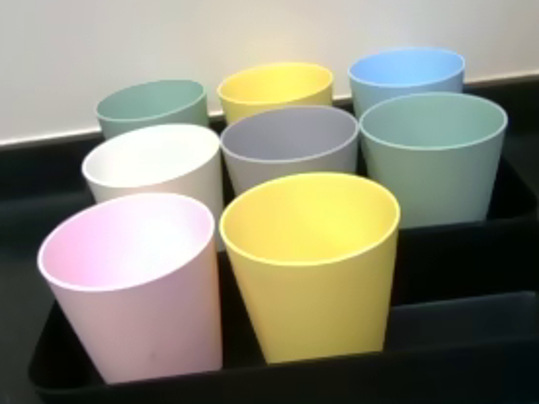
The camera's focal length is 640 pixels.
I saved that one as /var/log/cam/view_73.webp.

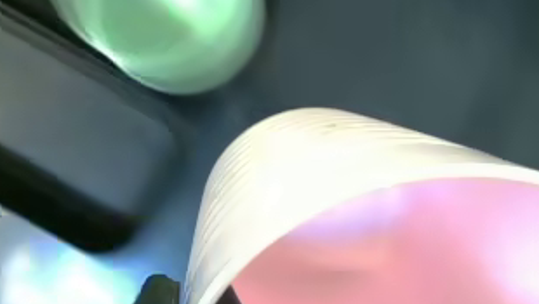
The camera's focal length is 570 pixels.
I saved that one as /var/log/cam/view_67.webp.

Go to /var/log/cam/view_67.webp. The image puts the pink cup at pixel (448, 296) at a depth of 15.4 cm.
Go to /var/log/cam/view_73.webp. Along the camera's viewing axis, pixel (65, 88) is 47.3 cm out.
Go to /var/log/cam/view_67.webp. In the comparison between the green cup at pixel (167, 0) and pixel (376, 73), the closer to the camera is the green cup at pixel (167, 0).
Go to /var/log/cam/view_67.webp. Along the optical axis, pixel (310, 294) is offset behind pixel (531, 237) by 2.7 cm.
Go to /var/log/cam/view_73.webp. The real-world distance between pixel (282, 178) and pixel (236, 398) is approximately 9.9 cm.
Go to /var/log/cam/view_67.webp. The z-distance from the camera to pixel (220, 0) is 23.6 cm.
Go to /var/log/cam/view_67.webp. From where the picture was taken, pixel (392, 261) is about 17.0 cm away.
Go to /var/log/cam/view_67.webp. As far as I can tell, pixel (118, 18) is 23.3 cm from the camera.
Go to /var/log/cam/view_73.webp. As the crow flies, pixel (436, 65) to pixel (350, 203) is 18.0 cm.
